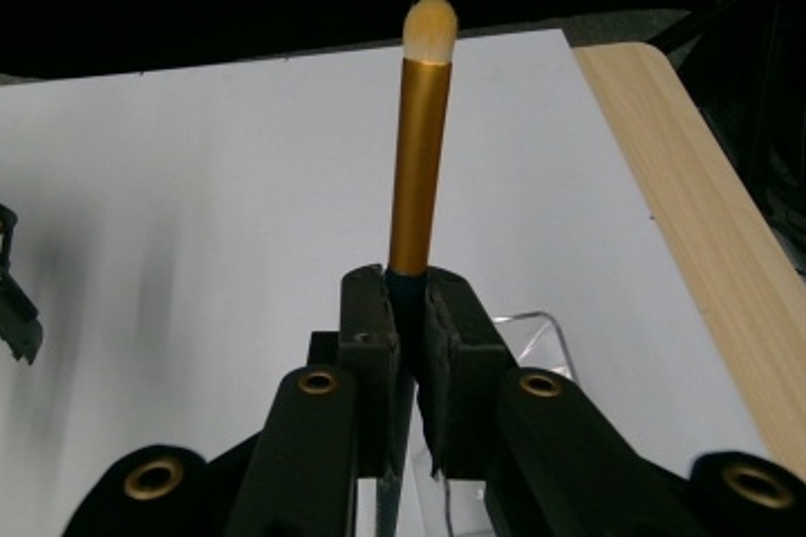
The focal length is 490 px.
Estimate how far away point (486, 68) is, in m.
0.417
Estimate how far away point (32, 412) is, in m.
0.292
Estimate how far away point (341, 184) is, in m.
0.365
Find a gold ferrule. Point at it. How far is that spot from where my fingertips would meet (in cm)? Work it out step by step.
Where the fingertips would meet: pixel (389, 297), depth ≈ 11.2 cm
Gold ferrule: pixel (426, 77), depth ≈ 7.1 cm
Ahead = object depth − fingertip depth = 7.1 − 11.2 = -4.1 cm
Right of the fingertips ≈ 0.2 cm
Down from the fingertips ≈ -3.4 cm
Straight-line distance = √(ahead² + right² + down²) = √((-4.1)² + 0.2² + (-3.4)²) = 5.3 cm
